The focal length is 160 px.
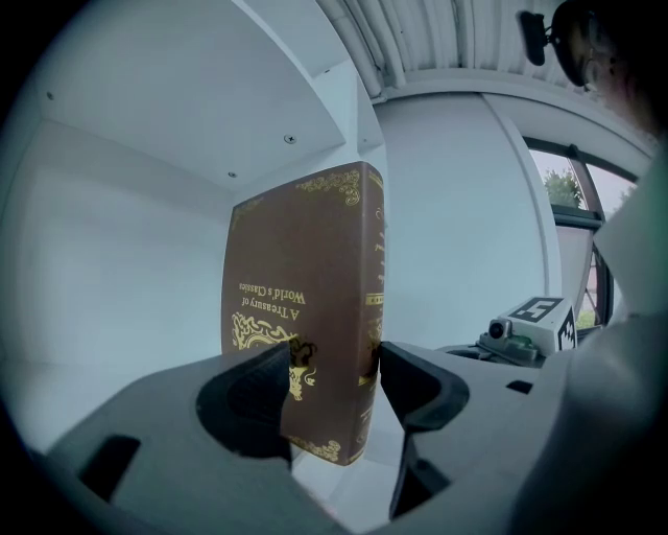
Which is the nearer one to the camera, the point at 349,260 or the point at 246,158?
the point at 349,260

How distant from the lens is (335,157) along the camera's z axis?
15.2 cm

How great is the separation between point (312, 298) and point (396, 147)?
1039mm

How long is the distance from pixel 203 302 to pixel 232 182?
0.673 feet

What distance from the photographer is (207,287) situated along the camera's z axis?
0.220 m

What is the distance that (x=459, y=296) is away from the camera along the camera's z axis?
517 mm

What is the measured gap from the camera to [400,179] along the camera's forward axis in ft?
2.320

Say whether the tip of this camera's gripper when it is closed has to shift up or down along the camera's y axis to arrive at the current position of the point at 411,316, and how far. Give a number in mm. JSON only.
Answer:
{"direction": "down", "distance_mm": 147}

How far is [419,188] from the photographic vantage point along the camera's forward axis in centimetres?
66.1

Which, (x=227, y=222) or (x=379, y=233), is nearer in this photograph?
(x=379, y=233)

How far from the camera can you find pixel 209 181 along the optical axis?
0.202 m

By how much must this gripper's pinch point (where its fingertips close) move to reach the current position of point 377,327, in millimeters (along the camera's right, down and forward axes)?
(14, -22, -32)

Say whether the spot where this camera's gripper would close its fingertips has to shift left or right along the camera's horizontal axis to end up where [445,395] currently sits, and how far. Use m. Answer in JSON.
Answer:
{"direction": "right", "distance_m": 0.027}

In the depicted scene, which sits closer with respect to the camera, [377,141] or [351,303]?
[351,303]

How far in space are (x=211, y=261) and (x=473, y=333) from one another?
0.827 meters

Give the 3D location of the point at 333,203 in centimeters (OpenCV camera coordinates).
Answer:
(-0.1, -3.5, 8.2)

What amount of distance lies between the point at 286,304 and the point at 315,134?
0.173m

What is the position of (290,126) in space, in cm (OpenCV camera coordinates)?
(-4.5, -14.6, 12.8)

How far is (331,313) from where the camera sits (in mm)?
77

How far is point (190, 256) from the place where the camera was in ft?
0.638

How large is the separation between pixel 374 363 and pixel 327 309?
4.0 cm

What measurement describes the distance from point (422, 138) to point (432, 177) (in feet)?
1.030

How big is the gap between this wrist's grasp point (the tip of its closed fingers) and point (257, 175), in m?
0.248

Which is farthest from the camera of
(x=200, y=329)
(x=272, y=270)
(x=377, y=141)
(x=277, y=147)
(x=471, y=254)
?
(x=471, y=254)

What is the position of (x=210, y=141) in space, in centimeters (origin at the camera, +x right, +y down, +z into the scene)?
(-14.9, -15.1, 12.9)

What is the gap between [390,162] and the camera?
74.4 centimetres

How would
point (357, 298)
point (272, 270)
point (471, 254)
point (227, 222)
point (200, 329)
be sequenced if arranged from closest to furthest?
1. point (357, 298)
2. point (272, 270)
3. point (200, 329)
4. point (227, 222)
5. point (471, 254)
